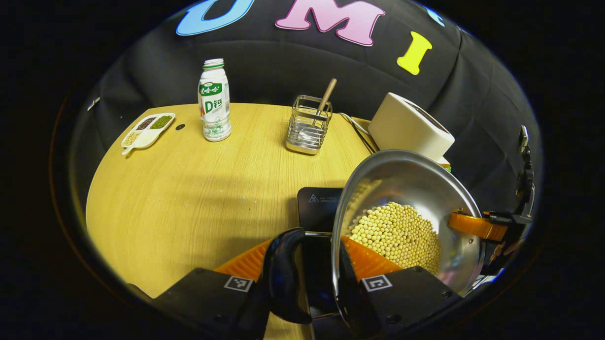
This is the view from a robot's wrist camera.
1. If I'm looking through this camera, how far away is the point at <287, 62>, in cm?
about 43.2 cm
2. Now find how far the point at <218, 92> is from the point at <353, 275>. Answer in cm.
about 33.2 cm
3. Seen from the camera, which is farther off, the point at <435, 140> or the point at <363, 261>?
the point at <435, 140>
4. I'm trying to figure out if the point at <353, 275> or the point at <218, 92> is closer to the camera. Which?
the point at <353, 275>
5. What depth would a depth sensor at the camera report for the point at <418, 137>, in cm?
about 24.9 cm
